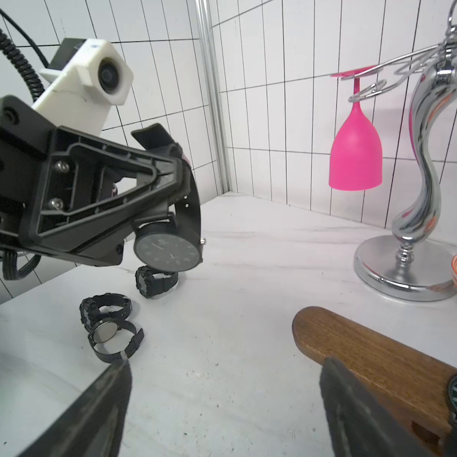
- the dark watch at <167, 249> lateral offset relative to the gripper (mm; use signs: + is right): -35
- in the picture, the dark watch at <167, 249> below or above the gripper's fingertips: above
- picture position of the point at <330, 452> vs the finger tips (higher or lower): lower
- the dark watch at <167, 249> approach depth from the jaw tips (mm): 70
